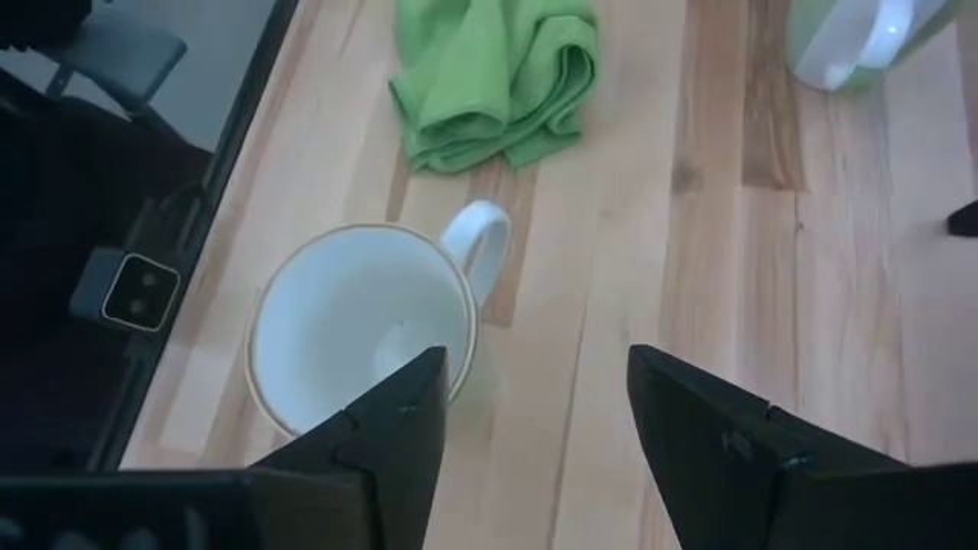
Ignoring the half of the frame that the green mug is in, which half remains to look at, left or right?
left
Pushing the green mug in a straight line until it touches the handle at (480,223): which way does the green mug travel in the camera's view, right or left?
left
